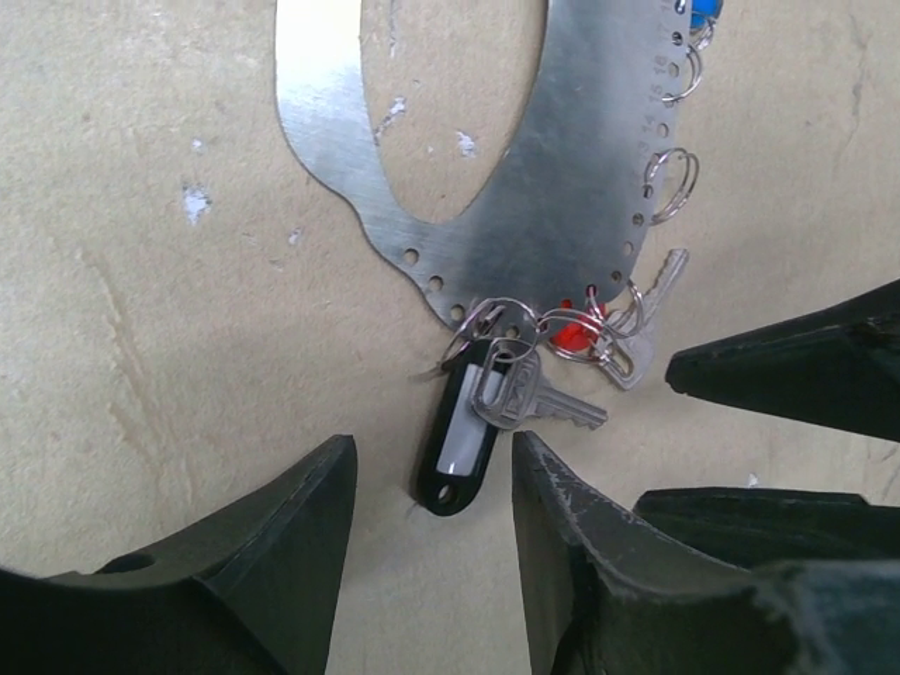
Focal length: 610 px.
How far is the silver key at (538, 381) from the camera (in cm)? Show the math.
Real span ≈ 1.9 cm
Endpoints: (538, 352), (539, 416)
Span in the image = sqrt((539 - 538)^2 + (416 - 352)^2) = 64 px
Distance = focal length * real span / span in the image = 610 * 1.9 / 64 = 18.1 cm
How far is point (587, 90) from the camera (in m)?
0.178
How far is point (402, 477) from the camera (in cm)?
15.9
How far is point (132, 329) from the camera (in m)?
0.127
